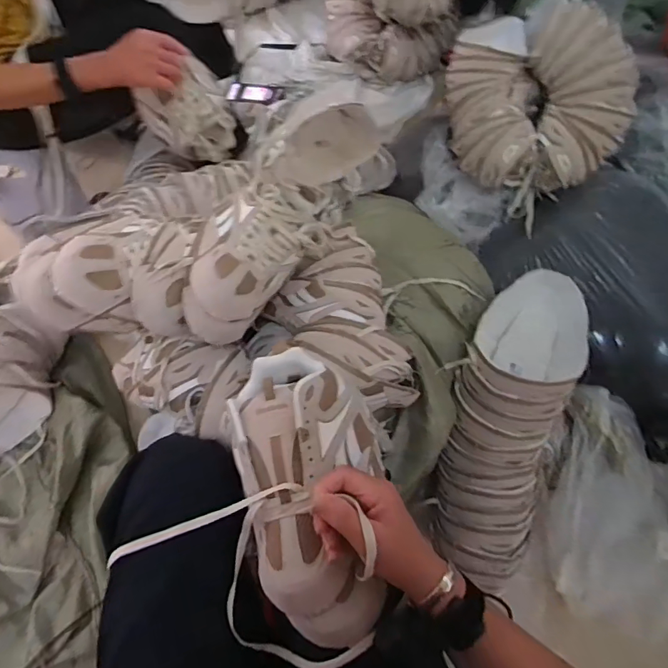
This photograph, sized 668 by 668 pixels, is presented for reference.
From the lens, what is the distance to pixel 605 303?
35.94 inches

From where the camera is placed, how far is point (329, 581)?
0.408 m

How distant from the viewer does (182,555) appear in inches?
17.78

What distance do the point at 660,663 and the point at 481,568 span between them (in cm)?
40.8

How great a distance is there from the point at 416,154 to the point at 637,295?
23.41 inches

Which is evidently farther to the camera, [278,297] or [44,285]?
[278,297]

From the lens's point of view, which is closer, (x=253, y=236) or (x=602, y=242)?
(x=253, y=236)

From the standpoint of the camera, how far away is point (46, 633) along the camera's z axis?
2.361 feet

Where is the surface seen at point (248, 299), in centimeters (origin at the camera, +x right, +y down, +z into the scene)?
(-11.7, -4.8, 63.1)

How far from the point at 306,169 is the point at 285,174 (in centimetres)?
3.5

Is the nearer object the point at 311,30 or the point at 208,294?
the point at 208,294

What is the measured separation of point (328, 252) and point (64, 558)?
2.261ft

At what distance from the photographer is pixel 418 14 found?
1140mm

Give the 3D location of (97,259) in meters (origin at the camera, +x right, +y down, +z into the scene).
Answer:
(-0.302, -0.096, 0.587)

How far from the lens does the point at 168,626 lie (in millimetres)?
433

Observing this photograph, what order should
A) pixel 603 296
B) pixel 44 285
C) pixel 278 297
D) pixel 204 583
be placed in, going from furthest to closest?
1. pixel 603 296
2. pixel 278 297
3. pixel 44 285
4. pixel 204 583

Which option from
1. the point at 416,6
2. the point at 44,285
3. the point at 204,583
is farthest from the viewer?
the point at 416,6

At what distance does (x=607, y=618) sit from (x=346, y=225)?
2.660ft

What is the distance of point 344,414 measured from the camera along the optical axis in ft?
1.563

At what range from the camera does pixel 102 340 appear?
3.167ft

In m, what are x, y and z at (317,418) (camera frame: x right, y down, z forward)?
(-0.016, 0.083, 0.455)

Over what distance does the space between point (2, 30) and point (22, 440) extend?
73.9 centimetres

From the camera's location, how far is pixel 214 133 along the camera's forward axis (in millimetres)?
874
